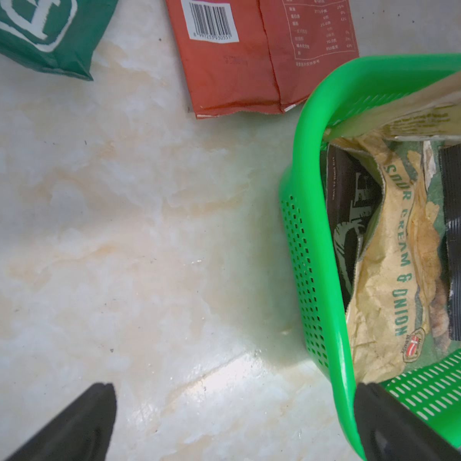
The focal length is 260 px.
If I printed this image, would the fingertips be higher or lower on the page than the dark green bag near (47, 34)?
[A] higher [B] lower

B

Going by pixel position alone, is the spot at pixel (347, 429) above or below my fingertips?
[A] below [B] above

A

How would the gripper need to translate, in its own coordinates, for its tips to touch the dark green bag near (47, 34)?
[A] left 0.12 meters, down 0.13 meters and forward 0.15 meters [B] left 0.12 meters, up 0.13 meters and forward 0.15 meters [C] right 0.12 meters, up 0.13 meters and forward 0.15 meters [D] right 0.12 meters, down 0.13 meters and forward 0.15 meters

B

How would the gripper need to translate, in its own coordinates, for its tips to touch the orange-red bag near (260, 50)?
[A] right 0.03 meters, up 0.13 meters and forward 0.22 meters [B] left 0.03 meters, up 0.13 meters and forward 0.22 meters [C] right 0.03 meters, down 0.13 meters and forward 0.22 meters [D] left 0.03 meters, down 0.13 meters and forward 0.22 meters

A

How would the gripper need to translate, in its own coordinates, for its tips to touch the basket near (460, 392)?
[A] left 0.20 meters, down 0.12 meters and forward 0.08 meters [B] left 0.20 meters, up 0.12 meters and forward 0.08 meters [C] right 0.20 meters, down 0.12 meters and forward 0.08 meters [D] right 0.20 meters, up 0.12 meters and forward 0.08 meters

C

